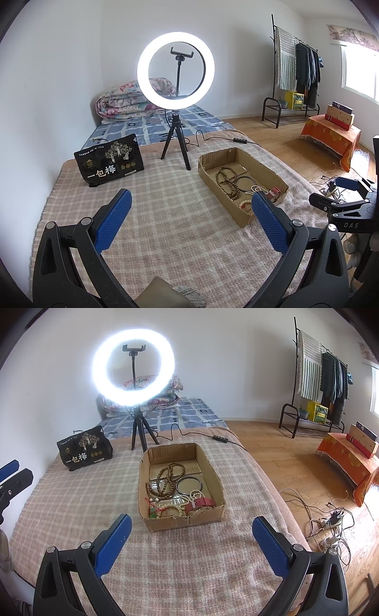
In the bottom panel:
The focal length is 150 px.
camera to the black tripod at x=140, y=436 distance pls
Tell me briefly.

I'd estimate 19.2in.

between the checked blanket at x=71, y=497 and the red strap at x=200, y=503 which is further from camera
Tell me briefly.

My answer is the checked blanket.

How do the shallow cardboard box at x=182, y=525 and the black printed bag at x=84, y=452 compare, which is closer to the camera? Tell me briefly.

I'd say the shallow cardboard box.

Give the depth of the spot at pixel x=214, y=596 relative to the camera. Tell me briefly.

I'd estimate 7.1in.

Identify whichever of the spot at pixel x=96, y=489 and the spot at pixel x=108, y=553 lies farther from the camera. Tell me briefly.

The spot at pixel x=96, y=489, I'd say.

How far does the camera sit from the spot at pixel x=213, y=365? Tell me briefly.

I'd estimate 53.2in.

